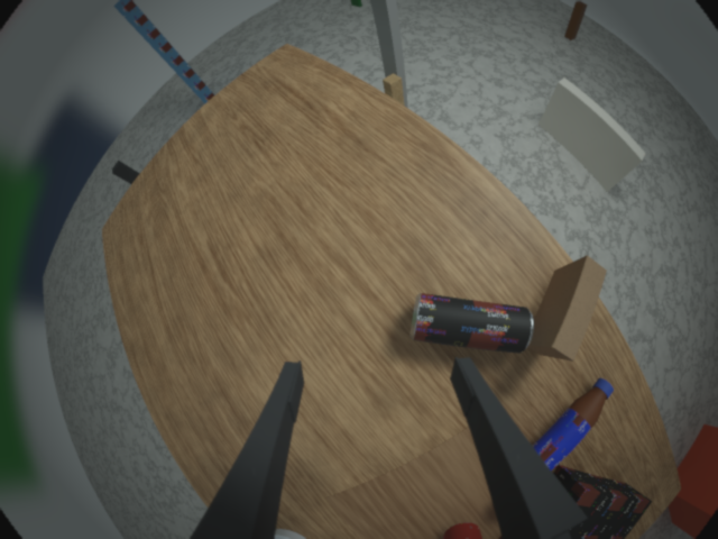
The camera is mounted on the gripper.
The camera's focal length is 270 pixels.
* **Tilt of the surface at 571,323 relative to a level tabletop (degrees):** 0
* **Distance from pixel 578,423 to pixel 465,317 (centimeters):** 21
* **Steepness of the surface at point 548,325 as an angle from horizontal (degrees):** 90
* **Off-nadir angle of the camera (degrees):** 17
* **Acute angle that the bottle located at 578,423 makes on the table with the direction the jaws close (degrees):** 41
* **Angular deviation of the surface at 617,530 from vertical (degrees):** 90
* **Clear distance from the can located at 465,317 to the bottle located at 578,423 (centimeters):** 12
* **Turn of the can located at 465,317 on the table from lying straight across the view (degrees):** 10
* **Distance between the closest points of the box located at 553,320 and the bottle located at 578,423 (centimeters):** 8
